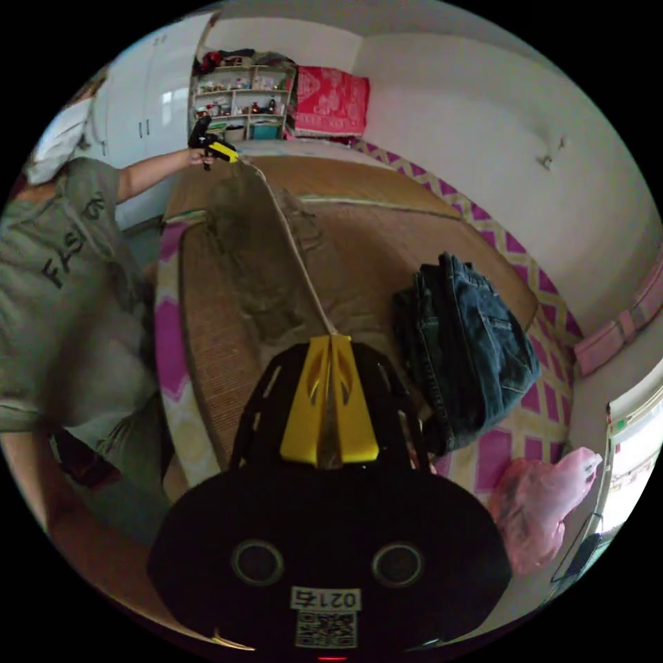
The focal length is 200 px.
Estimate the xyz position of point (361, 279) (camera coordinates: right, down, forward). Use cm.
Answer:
(8.5, -14.9, 54.6)

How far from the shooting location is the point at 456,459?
0.341 metres

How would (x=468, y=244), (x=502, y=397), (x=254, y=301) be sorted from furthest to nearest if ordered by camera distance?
(x=468, y=244), (x=254, y=301), (x=502, y=397)

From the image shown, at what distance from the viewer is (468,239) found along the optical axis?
1016 millimetres

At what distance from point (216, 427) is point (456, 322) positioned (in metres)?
0.482

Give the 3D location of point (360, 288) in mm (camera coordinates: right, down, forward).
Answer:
(77, -115, 522)

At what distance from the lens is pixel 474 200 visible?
1.155 m

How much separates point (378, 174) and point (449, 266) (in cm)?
148.5

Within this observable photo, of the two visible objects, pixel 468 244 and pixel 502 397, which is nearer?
pixel 502 397

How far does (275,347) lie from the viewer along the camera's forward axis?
1.236 feet

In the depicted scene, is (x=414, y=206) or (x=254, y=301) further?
(x=414, y=206)

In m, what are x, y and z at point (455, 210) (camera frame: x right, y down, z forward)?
(1.040, -1.028, 1.297)

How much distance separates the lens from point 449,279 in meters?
0.353

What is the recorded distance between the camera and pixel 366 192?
95.7 centimetres

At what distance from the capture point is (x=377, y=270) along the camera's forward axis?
1.914 feet

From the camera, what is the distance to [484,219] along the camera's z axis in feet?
3.784

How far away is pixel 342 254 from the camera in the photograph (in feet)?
1.932

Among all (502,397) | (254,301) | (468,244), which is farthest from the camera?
(468,244)

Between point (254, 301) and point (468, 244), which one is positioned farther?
point (468, 244)

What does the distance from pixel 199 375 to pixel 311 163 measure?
1527 mm

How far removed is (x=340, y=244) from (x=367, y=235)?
150mm

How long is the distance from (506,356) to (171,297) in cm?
78.6

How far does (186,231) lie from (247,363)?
21.50 inches
